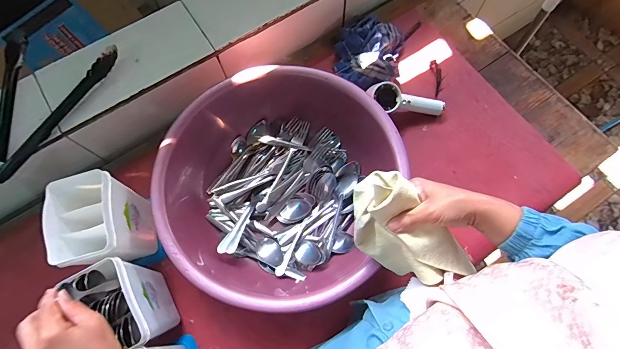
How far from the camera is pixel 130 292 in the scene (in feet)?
1.504

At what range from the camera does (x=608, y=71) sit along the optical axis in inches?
67.43

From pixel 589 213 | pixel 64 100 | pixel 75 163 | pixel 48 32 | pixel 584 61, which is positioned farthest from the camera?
pixel 584 61

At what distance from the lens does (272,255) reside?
0.578 meters

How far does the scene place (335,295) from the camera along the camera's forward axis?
480mm

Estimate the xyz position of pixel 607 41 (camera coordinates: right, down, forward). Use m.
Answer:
(1.507, -0.674, 1.728)

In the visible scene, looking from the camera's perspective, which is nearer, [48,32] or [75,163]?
[75,163]

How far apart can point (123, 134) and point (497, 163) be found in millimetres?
744

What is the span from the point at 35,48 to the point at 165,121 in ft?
2.541

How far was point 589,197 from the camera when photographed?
1.451 metres

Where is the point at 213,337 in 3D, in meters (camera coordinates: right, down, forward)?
(-0.163, 0.274, 0.576)

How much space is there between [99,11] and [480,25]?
1.177m

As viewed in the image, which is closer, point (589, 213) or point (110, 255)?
point (110, 255)

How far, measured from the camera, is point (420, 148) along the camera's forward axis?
2.213 feet

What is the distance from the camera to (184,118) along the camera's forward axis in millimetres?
566

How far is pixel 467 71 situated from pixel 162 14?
62.9cm

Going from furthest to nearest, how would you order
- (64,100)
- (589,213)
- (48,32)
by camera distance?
(589,213), (48,32), (64,100)

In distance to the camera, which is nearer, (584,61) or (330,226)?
(330,226)

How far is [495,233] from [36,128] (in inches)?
28.66

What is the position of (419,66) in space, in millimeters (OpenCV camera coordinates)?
(264, -260, 820)

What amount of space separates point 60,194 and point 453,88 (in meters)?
0.730

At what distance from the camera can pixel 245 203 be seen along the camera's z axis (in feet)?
2.090

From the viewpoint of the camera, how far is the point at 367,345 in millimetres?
398
